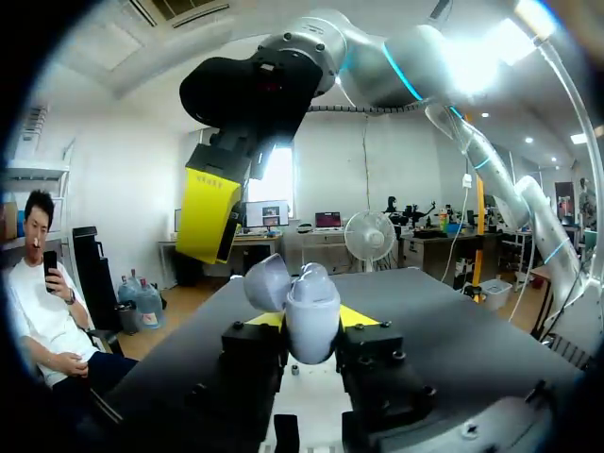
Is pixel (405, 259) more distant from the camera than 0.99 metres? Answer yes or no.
Yes
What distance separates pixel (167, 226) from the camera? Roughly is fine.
2.4 metres
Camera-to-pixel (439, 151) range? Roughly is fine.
2.6 metres
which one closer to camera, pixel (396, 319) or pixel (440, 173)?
Pixel (396, 319)
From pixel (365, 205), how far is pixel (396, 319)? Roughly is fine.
2.6 metres
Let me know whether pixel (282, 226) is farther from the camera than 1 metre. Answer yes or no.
Yes
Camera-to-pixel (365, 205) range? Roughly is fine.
2.8 metres
